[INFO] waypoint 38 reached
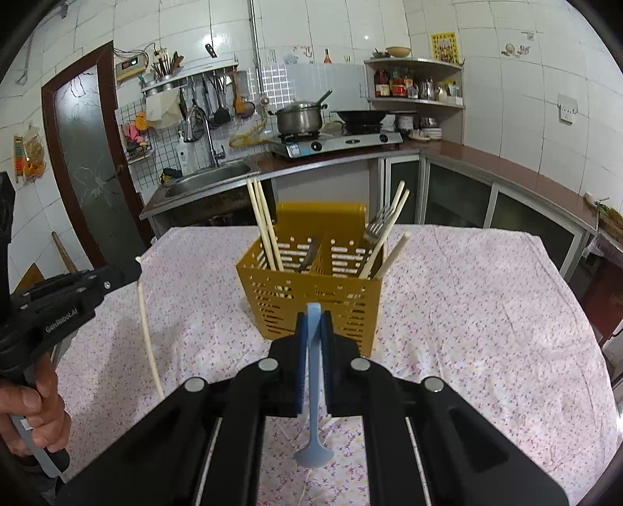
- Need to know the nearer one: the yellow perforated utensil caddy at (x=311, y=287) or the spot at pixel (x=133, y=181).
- the yellow perforated utensil caddy at (x=311, y=287)
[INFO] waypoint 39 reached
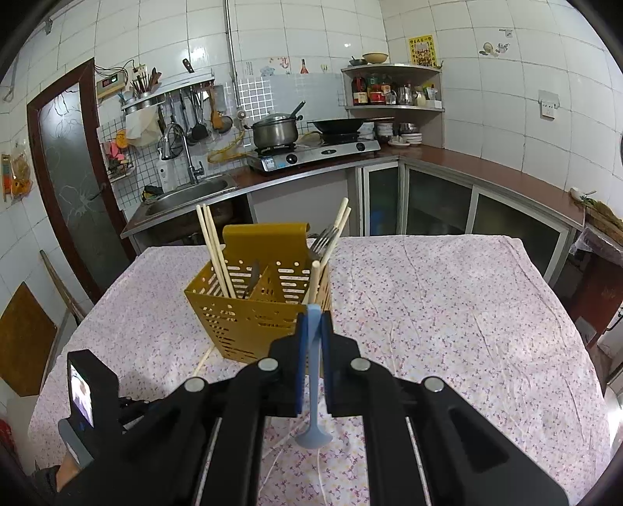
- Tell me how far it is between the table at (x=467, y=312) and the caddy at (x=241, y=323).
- 0.328 m
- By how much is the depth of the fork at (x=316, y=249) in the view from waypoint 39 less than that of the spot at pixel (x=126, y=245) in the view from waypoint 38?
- 1.117 m
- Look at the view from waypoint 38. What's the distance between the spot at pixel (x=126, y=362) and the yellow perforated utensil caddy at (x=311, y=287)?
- 0.340 m
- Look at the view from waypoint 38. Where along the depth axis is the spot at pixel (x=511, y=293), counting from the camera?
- 0.311 m
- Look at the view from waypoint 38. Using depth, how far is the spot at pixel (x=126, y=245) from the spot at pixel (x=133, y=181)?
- 0.493 m
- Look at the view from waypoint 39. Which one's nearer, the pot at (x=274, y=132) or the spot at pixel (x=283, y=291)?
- the spot at pixel (x=283, y=291)
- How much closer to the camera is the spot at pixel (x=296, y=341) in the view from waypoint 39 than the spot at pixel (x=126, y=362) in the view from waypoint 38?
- 0.185 m
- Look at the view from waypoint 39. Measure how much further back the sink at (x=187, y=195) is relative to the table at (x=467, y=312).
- 0.784 m
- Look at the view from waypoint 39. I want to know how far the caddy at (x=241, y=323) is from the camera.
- 0.244 m
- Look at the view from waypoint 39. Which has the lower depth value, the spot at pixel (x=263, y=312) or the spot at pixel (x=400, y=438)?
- the spot at pixel (x=400, y=438)
